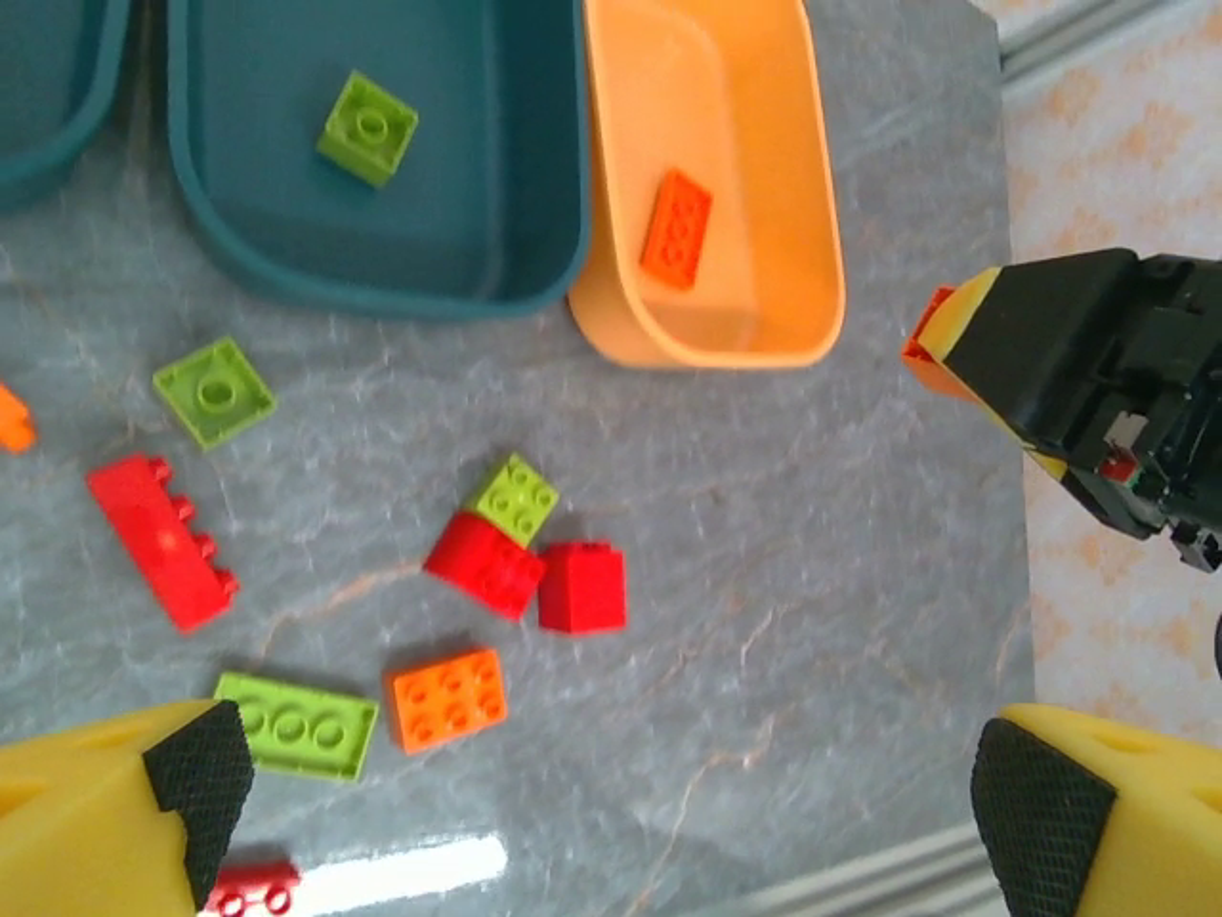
Input: In a Ken Burns effect going from the red lego at pixel (193, 591) to the orange lego at pixel (443, 702), does the view drift right or left?
Output: Right
Input: If the orange lego at pixel (443, 702) got shoved toward the red lego at pixel (193, 591), would it move to the right from the camera's view?
Output: No
Input: To set a cup down as far from the green lego at pixel (302, 730) as possible, which side of the image should it go on, right or left?
Output: Right
